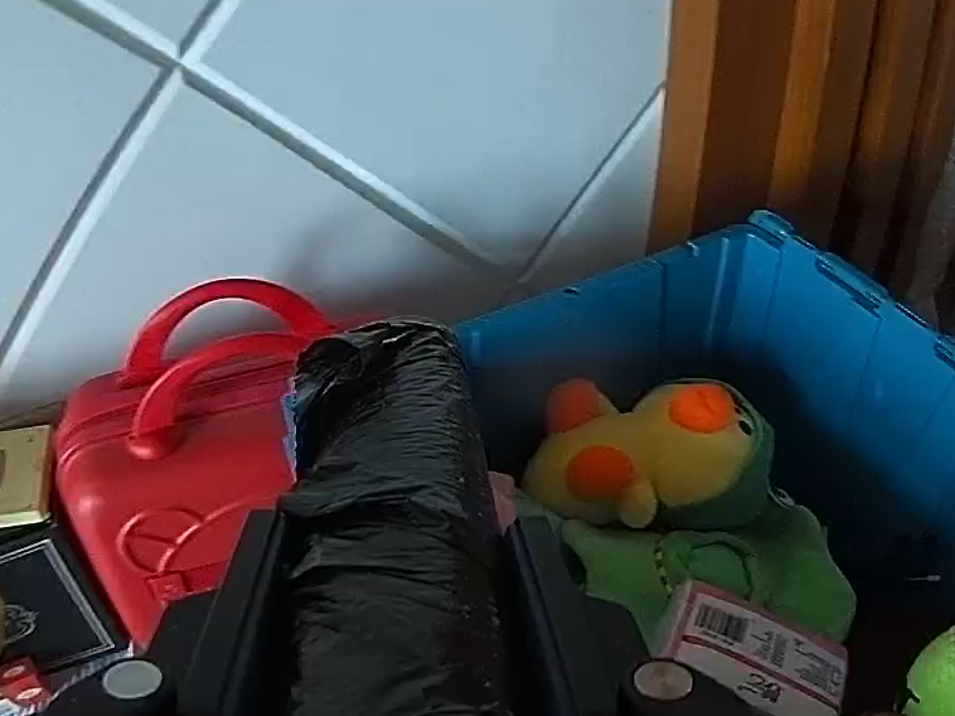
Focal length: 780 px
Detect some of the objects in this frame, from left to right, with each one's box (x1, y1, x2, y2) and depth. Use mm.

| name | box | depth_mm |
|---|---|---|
| red suitcase | [54, 279, 335, 647] | 508 |
| green plush toy | [524, 379, 855, 642] | 494 |

